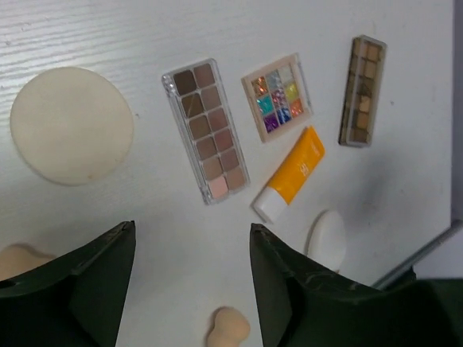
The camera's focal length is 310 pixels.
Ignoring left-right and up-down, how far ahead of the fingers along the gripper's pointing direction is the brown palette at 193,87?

173 mm

